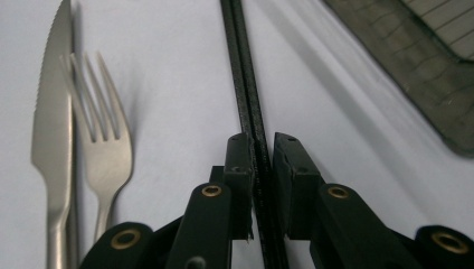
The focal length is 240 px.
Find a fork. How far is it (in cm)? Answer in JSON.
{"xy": [104, 133], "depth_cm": 11.9}
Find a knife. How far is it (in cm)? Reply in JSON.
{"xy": [51, 145], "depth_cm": 11.6}
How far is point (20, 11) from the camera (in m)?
0.145
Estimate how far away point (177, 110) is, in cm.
12.2
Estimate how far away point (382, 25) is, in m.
0.108
